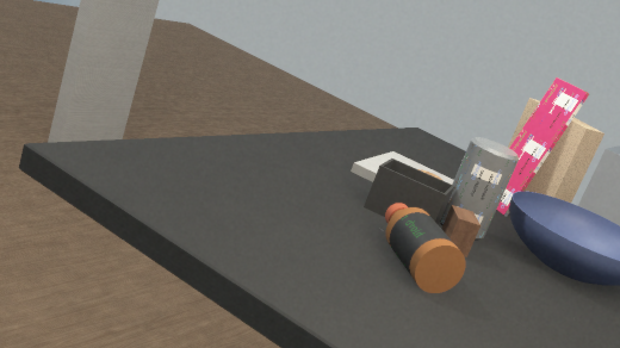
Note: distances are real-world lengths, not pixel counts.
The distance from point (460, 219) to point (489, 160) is 9.6 cm.
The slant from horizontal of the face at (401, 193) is 90°.
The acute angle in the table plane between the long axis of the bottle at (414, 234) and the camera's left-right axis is 76°.
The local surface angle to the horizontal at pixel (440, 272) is 90°.
